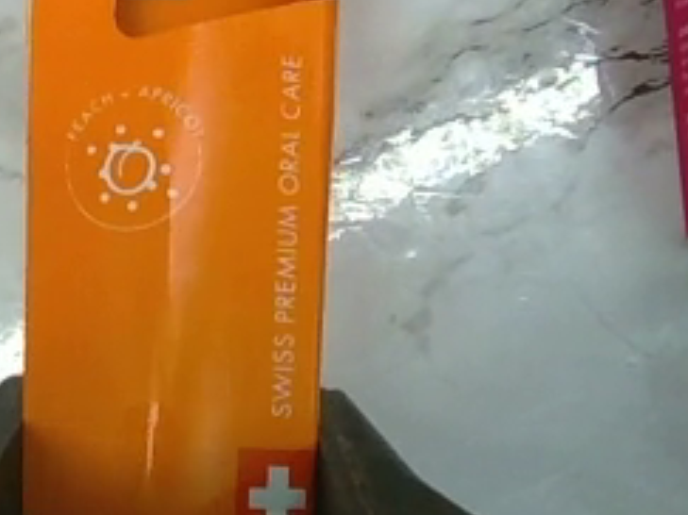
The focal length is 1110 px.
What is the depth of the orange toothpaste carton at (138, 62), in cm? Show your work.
True size ≈ 3.4 cm
Endpoints: (30, 57), (332, 71)
Size in pixels = √((332 - 30)² + (71 - 57)²) = 302 px
Depth = focal length × true size / size in pixels = 1110 × 3.4 / 302 = 12.5 cm
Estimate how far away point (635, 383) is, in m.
0.155
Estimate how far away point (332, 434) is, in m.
0.123
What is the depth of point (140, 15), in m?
0.131
